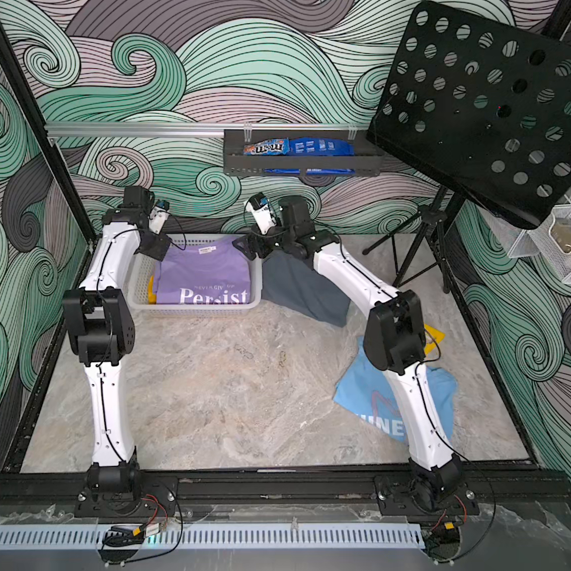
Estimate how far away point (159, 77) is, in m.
0.89
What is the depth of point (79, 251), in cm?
122.4
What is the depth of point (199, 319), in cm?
102.9
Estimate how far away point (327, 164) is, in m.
0.91
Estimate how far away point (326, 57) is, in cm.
85.0
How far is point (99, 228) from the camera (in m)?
1.26
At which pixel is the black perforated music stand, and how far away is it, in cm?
(484, 107), 66.0 cm
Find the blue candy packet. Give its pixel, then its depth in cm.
(312, 146), 93.7 cm
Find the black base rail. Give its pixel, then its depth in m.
(149, 494), 0.740 m
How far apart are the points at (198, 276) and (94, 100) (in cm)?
53.3
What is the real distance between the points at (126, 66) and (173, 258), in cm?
50.6
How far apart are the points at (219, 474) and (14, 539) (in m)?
0.40
